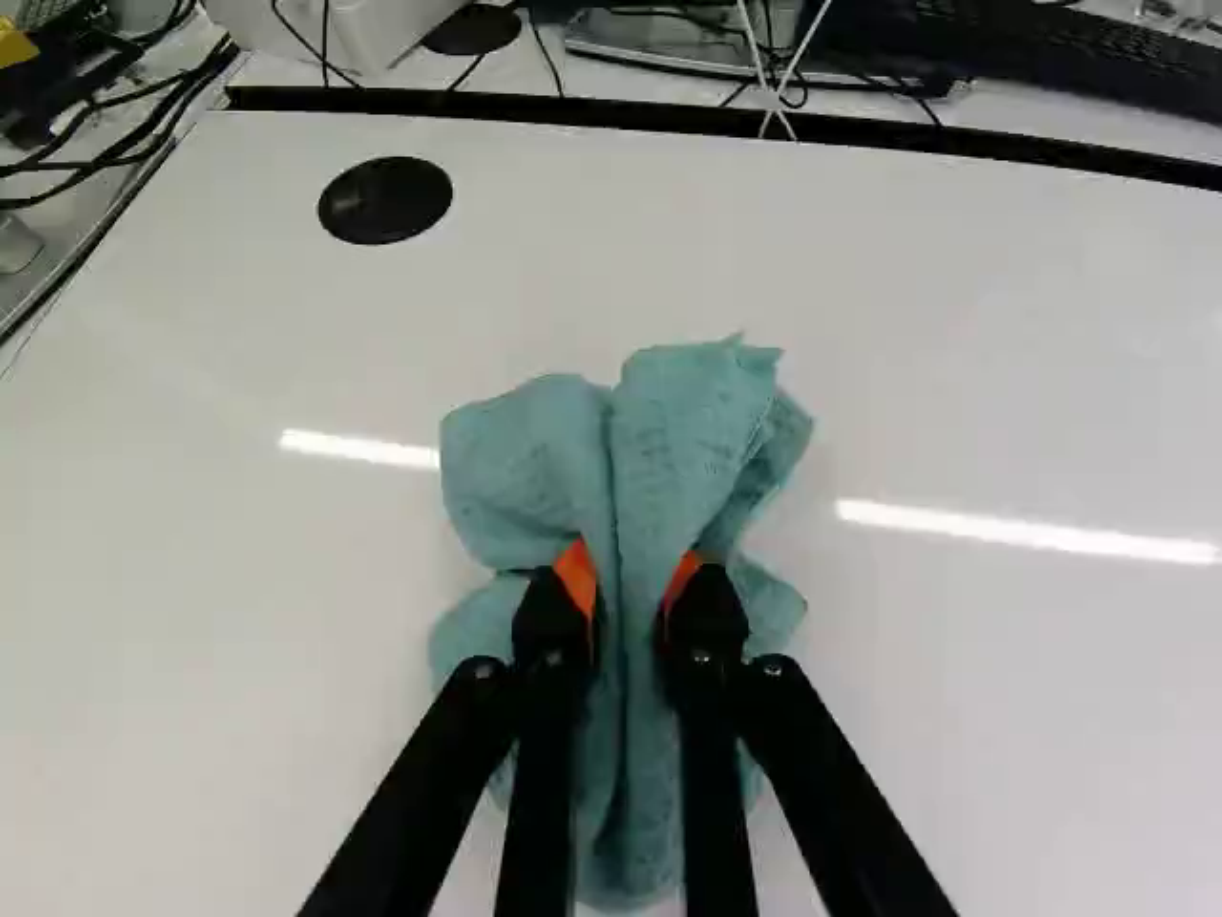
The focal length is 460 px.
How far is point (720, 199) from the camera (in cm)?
30.4
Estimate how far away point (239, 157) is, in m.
0.32
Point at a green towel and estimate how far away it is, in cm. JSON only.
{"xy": [655, 467], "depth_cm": 15.5}
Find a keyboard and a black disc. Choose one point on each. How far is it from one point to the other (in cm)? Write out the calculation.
Keyboard: pixel (1003, 39), depth ≈ 33.7 cm
Black disc: pixel (384, 201), depth ≈ 30.0 cm
Gap across the image ≈ 48.1 cm
Depth gap = 33.7 - 30.0 = 3.7 cm
Total distance = √(gap across the image² + depth gap²) = √(48.1² + 3.7²) = 48.2 cm
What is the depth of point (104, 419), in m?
0.23
